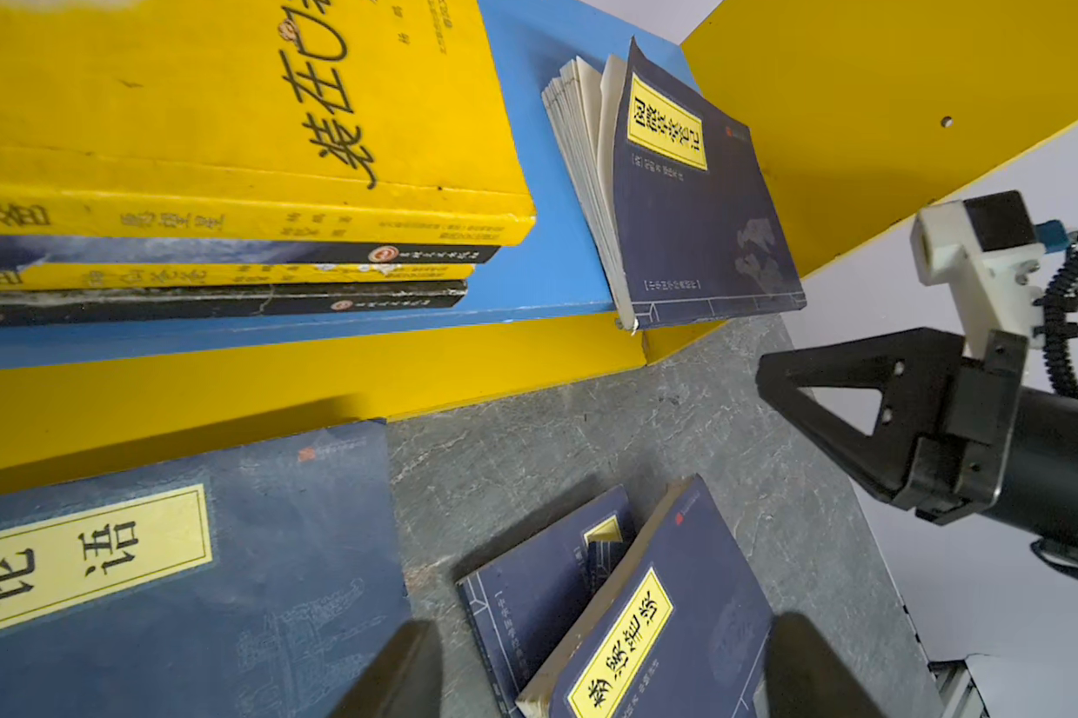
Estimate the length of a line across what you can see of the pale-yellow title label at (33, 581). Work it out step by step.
True size ≈ 3.0 cm
Edges: (19, 527), (43, 615)
Apparent size = √((43 - 19)² + (615 - 527)²) = 91 px
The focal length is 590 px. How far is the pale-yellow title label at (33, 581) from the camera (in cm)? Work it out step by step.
Depth = focal length · true size / apparent size = 590 · 3.0 / 91 = 19.5 cm
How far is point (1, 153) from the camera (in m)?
0.102
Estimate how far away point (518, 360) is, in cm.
40.7
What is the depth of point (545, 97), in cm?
31.1
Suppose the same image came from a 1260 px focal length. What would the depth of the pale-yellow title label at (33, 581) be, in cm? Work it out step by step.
Depth = focal length · true size / apparent size = 1260 · 3.0 / 91 = 41.5 cm
